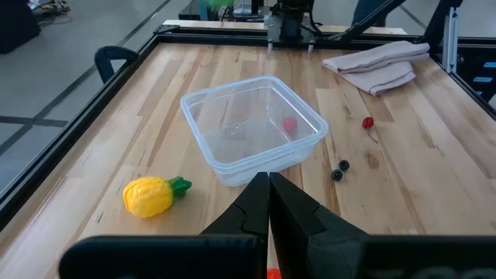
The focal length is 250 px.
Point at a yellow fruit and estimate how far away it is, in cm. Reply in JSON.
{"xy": [150, 192], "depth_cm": 29.0}
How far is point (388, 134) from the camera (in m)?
0.423
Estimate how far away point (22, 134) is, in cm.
181.8
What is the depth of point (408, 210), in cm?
31.8
